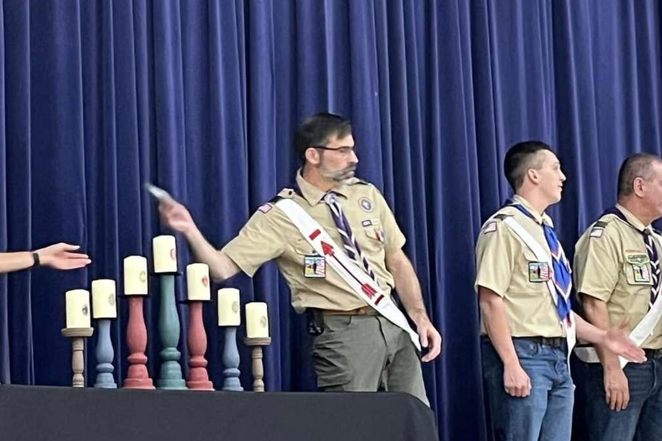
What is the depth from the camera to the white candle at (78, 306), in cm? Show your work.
Edge pixels: (78, 289), (77, 329)
Physical size parallel to the image plane ≈ 10.3 cm
Apparent size = sqrt((78 - 77)^2 + (329 - 289)^2) = 40 px
Focal length ≈ 1630 px
Distance from the camera = focal length * physical size / apparent size = 1630 * 10.3 / 40 = 419.7 cm
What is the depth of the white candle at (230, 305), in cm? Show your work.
Edge pixels: (229, 287), (229, 327)
Physical size parallel to the image plane ≈ 11.2 cm
Apparent size = 327 - 287 = 40 px
Distance from the camera = focal length * physical size / apparent size = 1630 * 11.2 / 40 = 456.4 cm
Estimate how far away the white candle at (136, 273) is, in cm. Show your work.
Edge pixels: (134, 255), (135, 295)
Physical size parallel to the image plane ≈ 10.9 cm
Apparent size = sqrt((135 - 134)^2 + (295 - 255)^2) = 40 px
Distance from the camera = focal length * physical size / apparent size = 1630 * 10.9 / 40 = 444.2 cm
